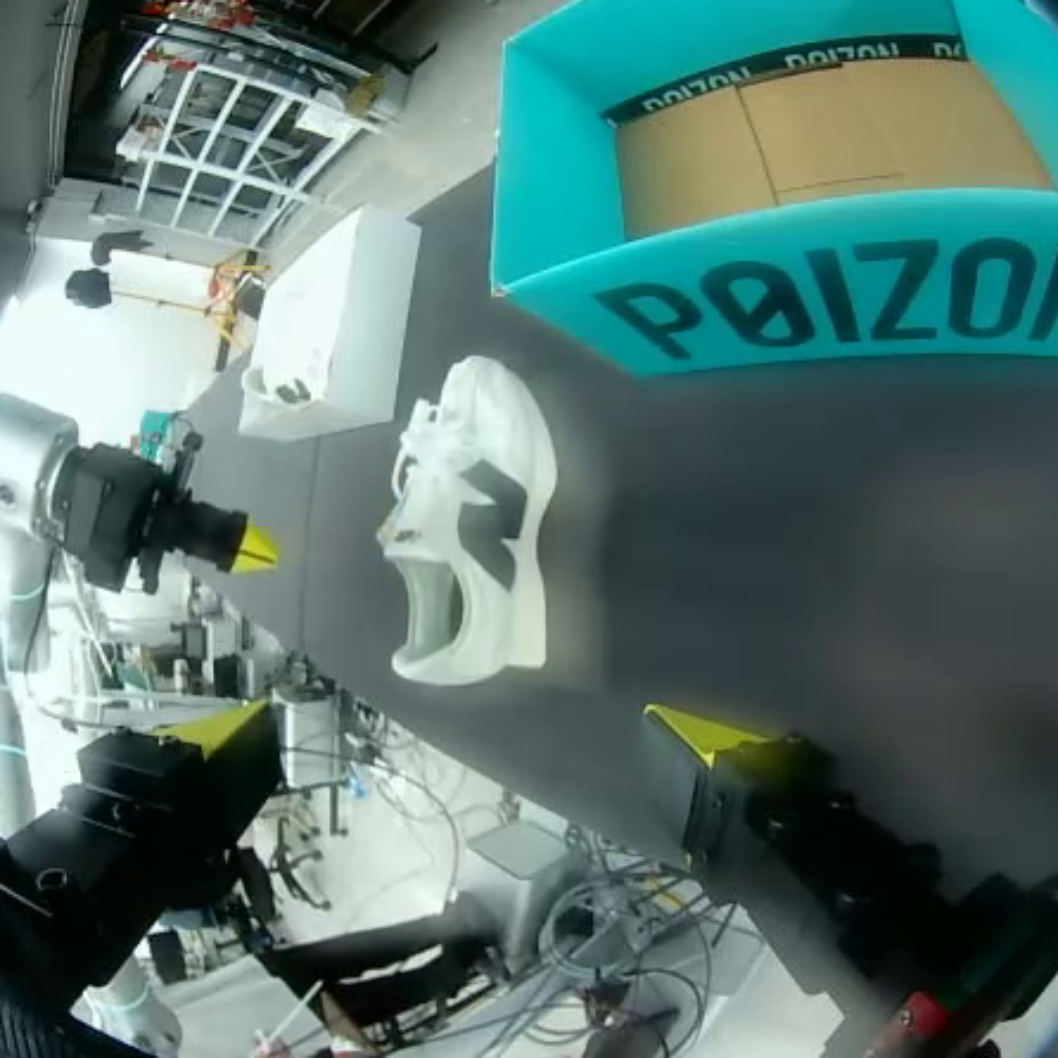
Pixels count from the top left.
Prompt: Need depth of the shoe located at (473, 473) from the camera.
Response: 40.0 centimeters.

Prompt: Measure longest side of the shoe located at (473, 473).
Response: 28.0 centimeters.

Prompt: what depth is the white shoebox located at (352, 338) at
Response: 56.1 centimeters.

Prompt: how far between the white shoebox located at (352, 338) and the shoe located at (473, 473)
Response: 28.4 centimeters.

